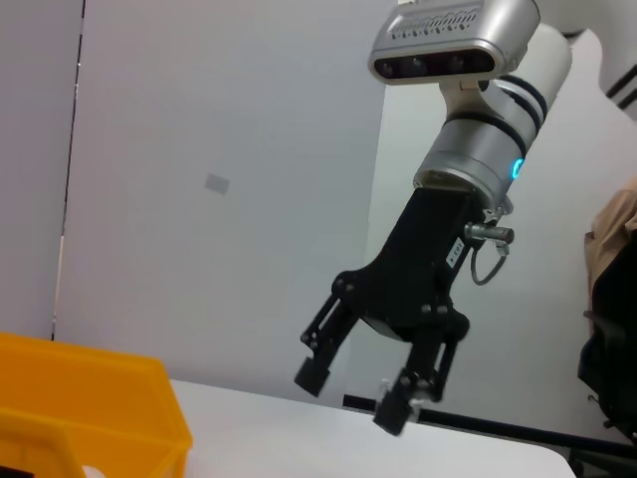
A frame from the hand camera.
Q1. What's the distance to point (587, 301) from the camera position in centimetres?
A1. roughly 251.8 centimetres

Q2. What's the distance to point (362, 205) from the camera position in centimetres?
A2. roughly 77.4 centimetres

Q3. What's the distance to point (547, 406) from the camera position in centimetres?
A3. roughly 259.2 centimetres

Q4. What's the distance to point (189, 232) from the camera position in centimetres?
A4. roughly 80.0 centimetres

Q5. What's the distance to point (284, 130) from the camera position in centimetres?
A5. roughly 77.7 centimetres

